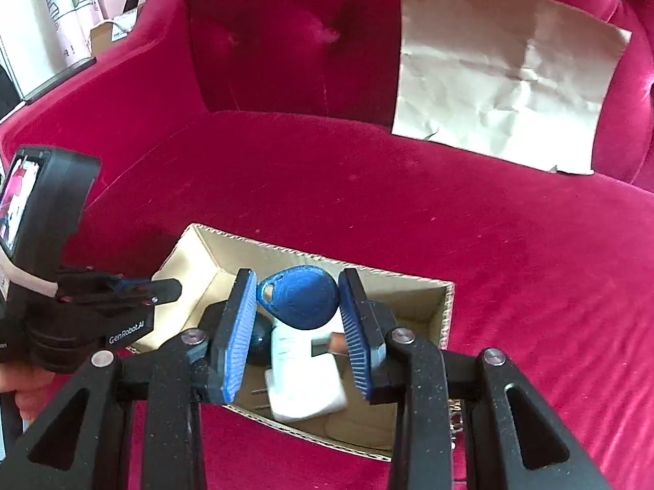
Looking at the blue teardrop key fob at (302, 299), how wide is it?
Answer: 1.1 inches
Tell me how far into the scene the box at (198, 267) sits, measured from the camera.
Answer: 10.5 inches
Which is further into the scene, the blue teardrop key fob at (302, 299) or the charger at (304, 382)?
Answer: The charger
